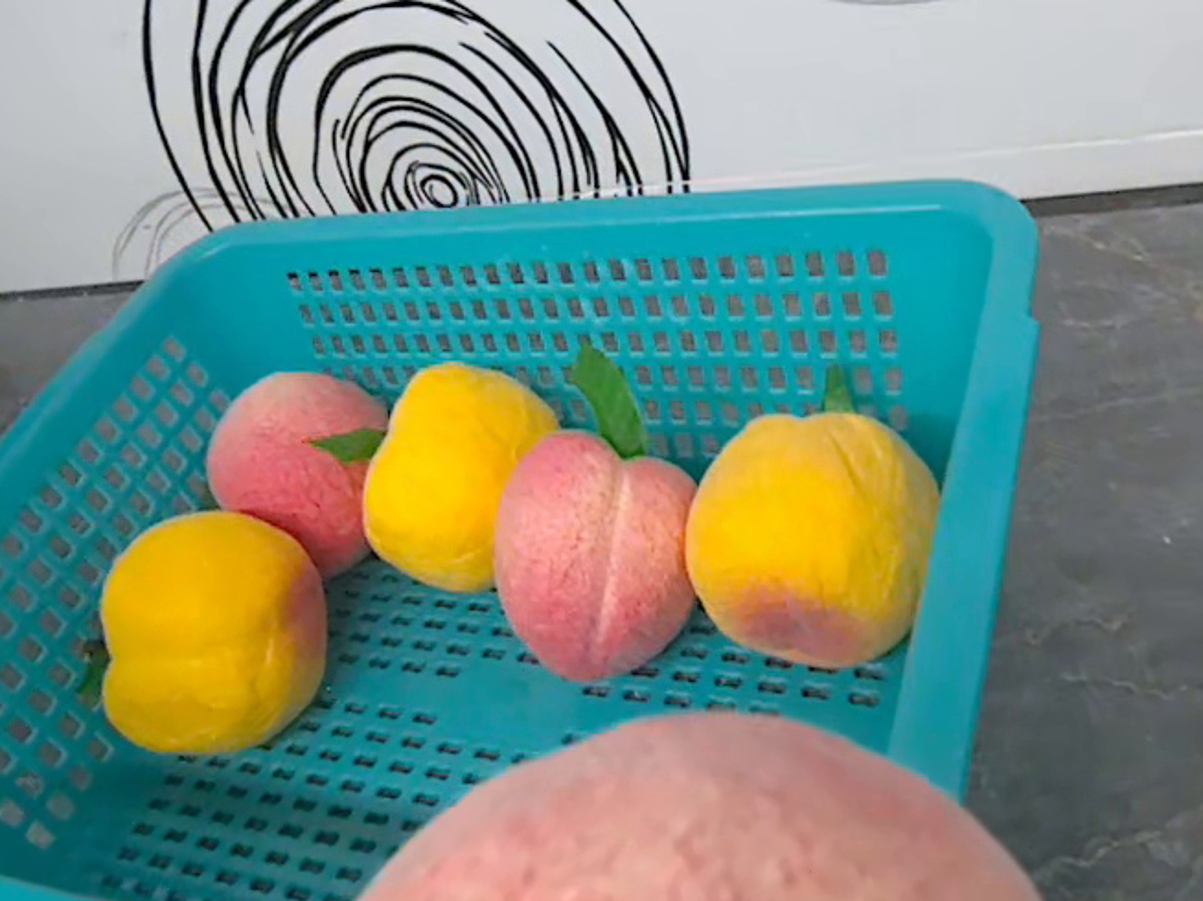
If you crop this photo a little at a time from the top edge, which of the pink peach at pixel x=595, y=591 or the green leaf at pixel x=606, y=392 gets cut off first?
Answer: The green leaf.
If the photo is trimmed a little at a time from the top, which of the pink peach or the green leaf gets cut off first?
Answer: The green leaf.
